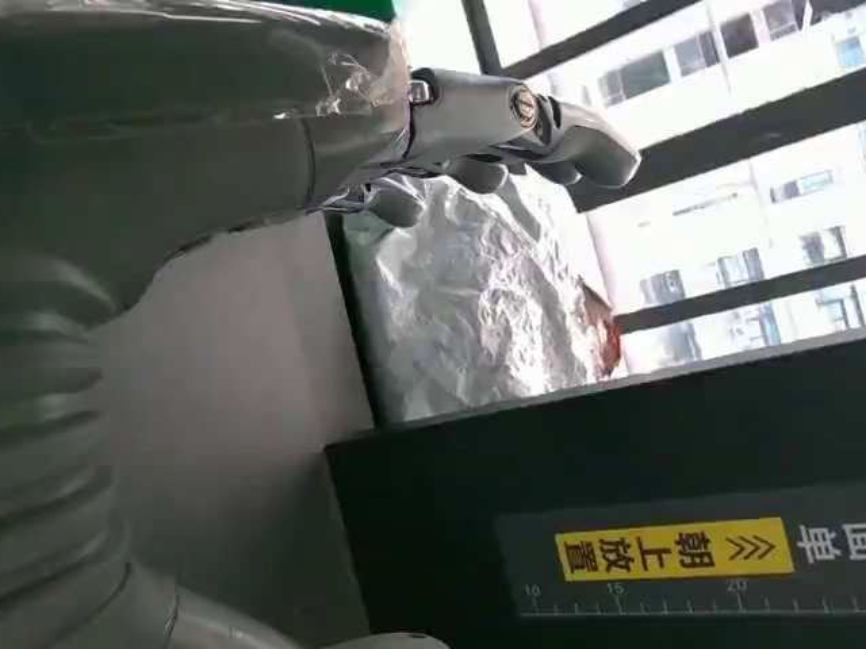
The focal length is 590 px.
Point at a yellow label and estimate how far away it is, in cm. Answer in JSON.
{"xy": [725, 548], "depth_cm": 23.8}
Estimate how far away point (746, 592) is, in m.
0.236
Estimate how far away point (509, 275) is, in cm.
47.4
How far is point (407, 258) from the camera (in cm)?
42.2
